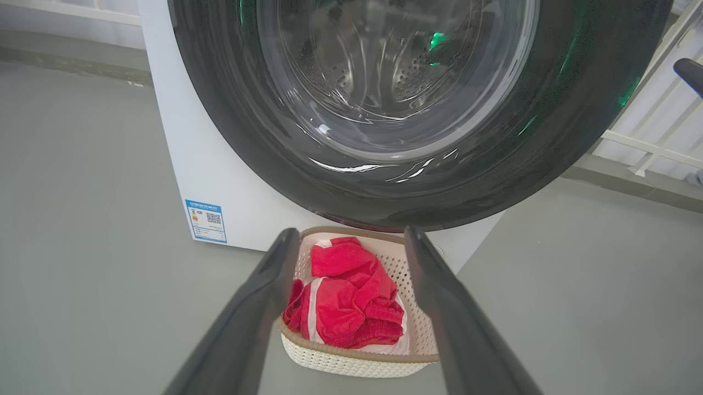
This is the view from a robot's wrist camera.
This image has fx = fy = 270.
how about the surface at (x=635, y=57), is it farther than 50 cm from the camera -> No
Estimate the real-world distance between the surface at (x=635, y=57) and the surface at (x=595, y=210). I need it in centimetres. Reply in plain English. -> About 109.7 cm.
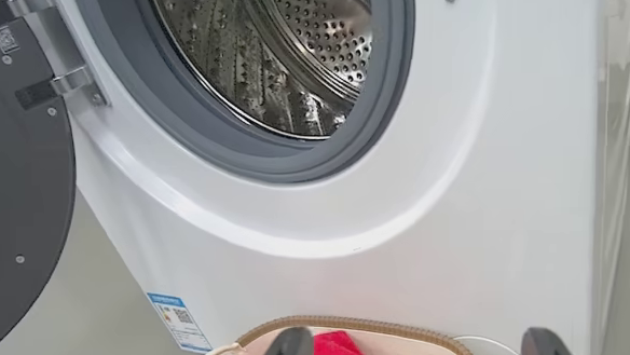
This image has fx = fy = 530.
how about the surface at (x=14, y=314), is it farther than 40 cm from the camera -> Yes
Estimate the real-world distance between the surface at (x=14, y=314) and the surface at (x=149, y=40). I need it in centimetres. Reply in plain English. -> About 30.2 cm.
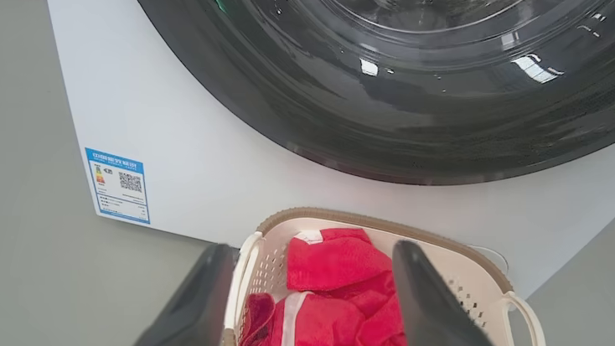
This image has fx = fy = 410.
how about the surface at (x=376, y=334), is it farther than 30 cm from the camera -> Yes
Estimate the real-world distance between the surface at (x=267, y=105) and the surface at (x=300, y=324). I need it in centimetres. Reply in plain English. -> About 19.7 cm.
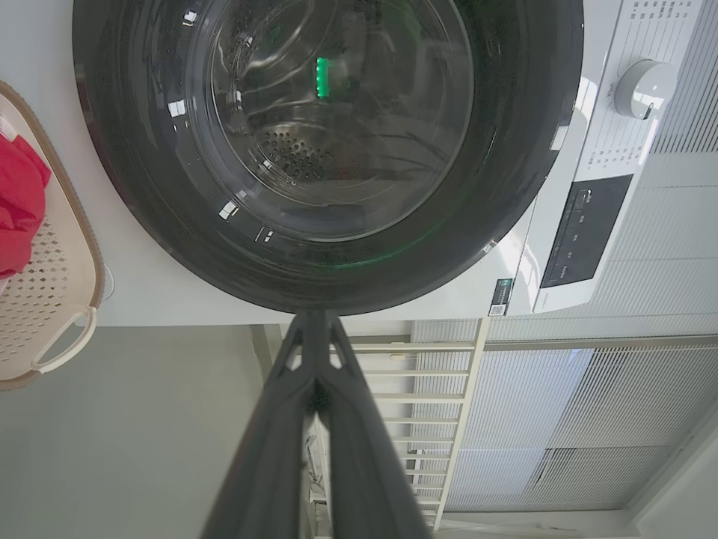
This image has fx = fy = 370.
how about the surface at (x=264, y=135), is it farther than 54 cm from the camera -> No
Estimate the real-world distance between the surface at (x=87, y=196) and the surface at (x=532, y=254). I need it in centimetres. Reply in plain English. -> About 57.0 cm.
